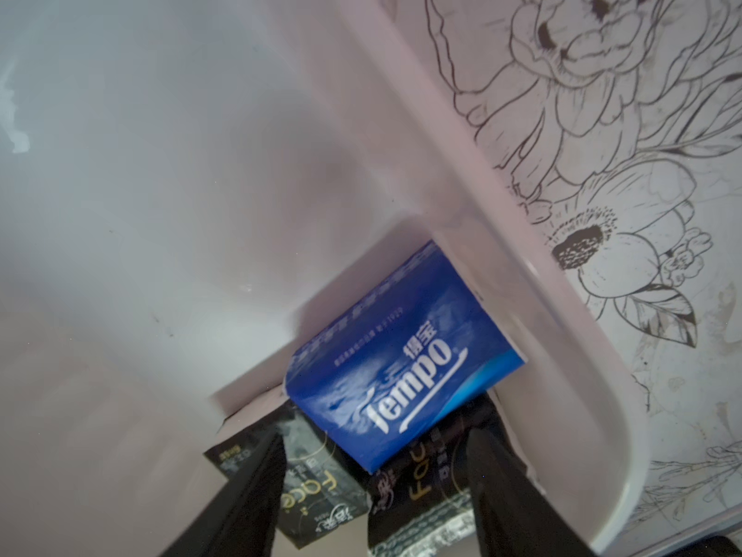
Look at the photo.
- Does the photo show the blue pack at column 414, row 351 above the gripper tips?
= Yes.
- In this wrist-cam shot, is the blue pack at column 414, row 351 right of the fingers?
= Yes.
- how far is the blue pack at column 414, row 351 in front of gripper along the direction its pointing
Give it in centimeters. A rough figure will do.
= 2
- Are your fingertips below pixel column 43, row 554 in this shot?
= No.
